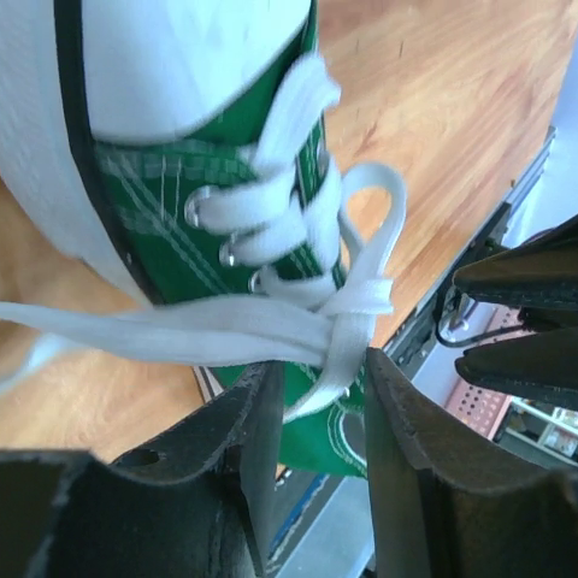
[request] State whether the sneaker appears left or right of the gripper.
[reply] left
